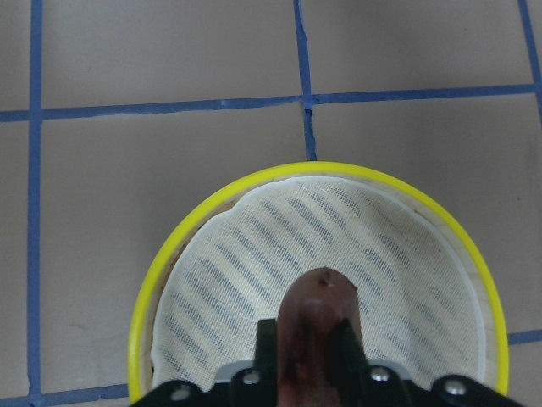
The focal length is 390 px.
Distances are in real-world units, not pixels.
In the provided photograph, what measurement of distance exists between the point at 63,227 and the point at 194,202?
0.113m

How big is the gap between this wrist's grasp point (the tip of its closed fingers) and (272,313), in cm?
9.8

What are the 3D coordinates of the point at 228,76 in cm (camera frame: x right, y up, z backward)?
(-4.2, 12.0, -36.8)

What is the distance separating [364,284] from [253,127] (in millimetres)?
178

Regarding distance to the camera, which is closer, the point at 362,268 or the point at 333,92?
the point at 362,268

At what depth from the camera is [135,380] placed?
22.2cm

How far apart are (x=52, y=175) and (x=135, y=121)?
0.085 metres

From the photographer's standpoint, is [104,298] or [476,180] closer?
[104,298]

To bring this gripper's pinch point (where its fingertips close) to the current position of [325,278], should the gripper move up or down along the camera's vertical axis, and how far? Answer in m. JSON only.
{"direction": "up", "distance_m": 0.027}

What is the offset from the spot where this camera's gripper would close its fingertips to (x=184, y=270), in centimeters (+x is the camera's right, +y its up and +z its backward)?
(-6.9, 1.6, -8.8)

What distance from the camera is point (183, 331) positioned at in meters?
0.246

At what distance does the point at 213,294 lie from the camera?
25.3cm

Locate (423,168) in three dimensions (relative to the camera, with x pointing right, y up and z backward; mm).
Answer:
(142, 35, -373)

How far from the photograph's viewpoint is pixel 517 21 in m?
0.406

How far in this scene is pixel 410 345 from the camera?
261 mm

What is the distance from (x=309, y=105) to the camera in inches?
14.57

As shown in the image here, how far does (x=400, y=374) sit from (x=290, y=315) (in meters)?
0.045

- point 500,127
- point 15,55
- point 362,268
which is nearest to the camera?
point 362,268

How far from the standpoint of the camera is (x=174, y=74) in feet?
1.194

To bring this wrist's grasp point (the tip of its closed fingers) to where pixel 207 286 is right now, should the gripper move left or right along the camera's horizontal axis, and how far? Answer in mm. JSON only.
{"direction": "left", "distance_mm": 55}

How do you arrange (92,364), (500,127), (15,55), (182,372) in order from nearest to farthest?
(182,372), (92,364), (15,55), (500,127)

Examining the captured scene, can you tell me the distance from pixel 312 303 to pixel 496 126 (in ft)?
1.092

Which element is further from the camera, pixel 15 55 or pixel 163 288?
pixel 15 55

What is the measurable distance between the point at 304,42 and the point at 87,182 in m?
0.239

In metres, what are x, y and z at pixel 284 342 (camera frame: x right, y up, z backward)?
(0.004, -0.053, -0.151)

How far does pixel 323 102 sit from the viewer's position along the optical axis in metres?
0.373

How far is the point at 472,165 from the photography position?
378 millimetres
